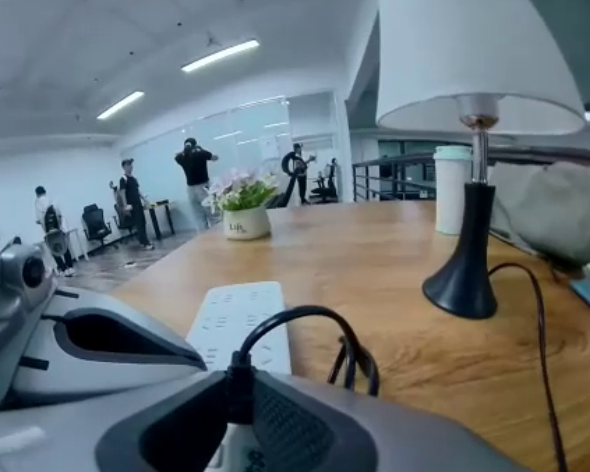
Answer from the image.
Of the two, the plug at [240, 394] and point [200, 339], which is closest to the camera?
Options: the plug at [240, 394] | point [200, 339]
the plug at [240, 394]
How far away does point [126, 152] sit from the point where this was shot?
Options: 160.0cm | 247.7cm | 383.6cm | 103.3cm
383.6cm
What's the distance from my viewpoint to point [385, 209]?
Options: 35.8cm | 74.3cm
74.3cm
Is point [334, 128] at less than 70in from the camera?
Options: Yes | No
No
